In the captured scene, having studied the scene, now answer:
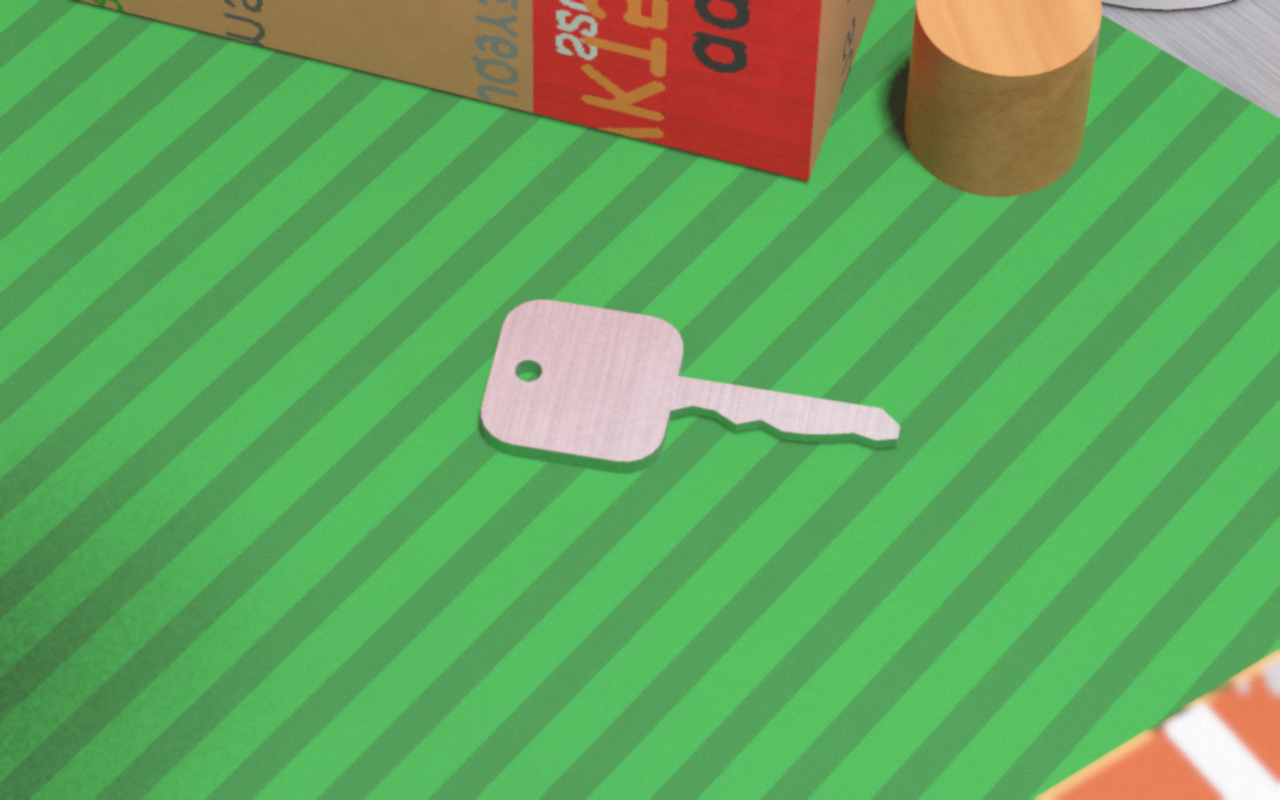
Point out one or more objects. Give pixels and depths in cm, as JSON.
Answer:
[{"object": "key", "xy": [631, 393], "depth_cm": 65.6}]

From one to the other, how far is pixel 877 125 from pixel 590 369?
0.066m

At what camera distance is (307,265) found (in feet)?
2.210

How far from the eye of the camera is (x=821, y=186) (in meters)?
0.684

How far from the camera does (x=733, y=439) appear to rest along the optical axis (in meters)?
0.656

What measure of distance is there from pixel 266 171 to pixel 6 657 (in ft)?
0.306

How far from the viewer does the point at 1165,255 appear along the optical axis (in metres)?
0.677

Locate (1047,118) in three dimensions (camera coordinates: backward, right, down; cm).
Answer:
(-67.1, 6.0, -4.1)

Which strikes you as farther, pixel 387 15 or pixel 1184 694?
pixel 387 15

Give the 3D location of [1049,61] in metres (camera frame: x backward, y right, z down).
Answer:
(-0.663, 0.060, -0.049)

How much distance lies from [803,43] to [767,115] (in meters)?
0.018

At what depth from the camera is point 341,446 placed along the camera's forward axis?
2.145 ft

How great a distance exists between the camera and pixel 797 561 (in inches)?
25.32

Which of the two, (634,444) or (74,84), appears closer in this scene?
(634,444)

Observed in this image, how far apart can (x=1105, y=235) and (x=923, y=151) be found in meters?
0.030

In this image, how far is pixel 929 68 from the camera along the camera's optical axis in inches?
26.37

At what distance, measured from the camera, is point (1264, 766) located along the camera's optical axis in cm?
26.6
